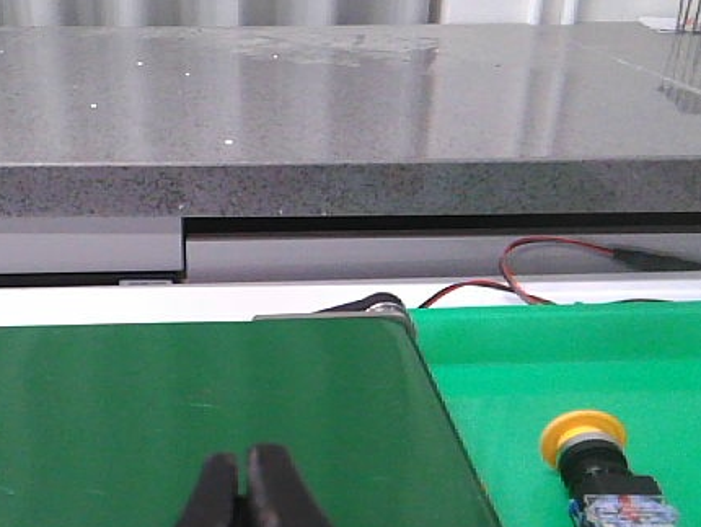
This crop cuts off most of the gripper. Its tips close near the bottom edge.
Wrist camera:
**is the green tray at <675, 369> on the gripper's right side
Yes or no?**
yes

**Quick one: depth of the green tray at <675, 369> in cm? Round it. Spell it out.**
forty-seven centimetres

